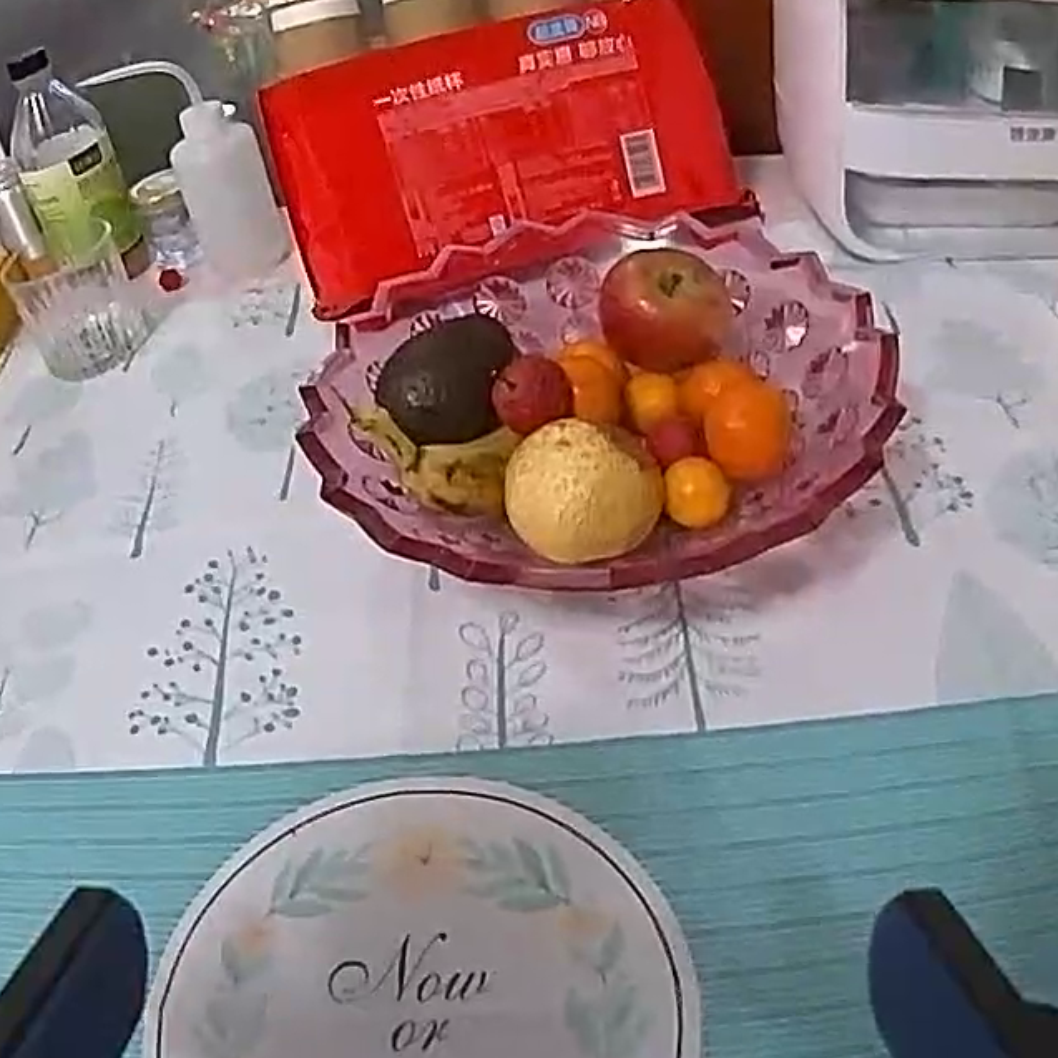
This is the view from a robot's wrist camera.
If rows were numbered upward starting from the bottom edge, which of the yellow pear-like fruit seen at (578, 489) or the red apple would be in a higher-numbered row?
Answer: the red apple
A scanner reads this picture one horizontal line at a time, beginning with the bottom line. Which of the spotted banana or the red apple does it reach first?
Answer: the spotted banana
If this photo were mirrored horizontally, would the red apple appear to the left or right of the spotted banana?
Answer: left
